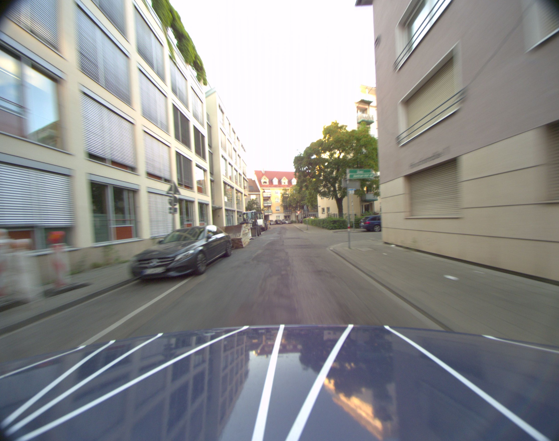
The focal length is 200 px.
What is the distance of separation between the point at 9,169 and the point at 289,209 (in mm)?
63175

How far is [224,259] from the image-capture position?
830cm

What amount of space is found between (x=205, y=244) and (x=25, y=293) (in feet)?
12.1

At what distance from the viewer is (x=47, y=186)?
6295mm

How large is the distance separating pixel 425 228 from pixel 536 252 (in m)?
2.87

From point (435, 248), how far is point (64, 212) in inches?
461

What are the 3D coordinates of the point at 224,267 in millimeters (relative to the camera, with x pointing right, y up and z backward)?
(-1914, -1645, -7013)

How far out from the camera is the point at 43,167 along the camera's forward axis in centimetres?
613

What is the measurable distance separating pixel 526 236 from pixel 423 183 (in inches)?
137

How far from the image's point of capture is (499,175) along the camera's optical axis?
4141 millimetres

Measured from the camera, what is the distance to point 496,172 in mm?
4183

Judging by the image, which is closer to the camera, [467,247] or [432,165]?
[467,247]

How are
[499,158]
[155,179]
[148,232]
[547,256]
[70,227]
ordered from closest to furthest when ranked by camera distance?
[547,256]
[499,158]
[70,227]
[148,232]
[155,179]

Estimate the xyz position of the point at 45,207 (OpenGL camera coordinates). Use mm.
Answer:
(-6993, 385, -6184)

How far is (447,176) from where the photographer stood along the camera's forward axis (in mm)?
5746

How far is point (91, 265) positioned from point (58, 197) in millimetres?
2496

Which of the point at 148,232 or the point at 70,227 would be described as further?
the point at 148,232

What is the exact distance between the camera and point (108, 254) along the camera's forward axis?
8009 millimetres

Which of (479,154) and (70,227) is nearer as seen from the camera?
(479,154)

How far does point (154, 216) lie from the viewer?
36.6ft

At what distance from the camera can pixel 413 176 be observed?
23.7ft

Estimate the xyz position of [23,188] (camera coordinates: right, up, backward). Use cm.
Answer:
(-701, 87, -569)

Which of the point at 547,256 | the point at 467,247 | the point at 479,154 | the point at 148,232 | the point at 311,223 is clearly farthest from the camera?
the point at 311,223
